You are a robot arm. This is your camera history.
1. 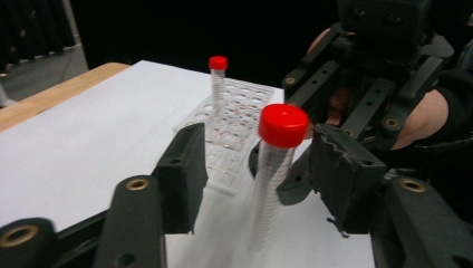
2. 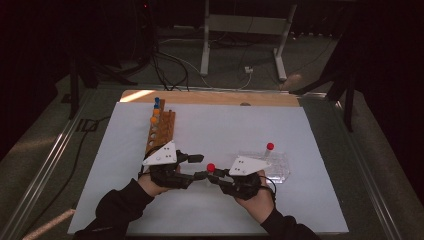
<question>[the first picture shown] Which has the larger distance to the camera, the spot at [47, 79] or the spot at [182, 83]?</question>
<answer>The spot at [47, 79]</answer>
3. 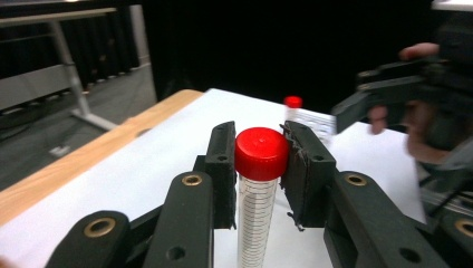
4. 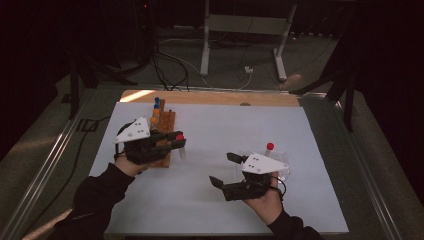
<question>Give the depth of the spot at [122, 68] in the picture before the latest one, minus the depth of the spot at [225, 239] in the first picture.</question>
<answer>2169 millimeters</answer>
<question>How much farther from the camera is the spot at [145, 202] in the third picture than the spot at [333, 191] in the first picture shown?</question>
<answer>270 millimeters</answer>
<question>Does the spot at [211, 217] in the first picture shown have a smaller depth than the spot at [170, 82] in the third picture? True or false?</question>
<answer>True</answer>
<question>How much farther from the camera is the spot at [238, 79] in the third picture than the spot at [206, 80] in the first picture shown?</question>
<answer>745 millimeters</answer>
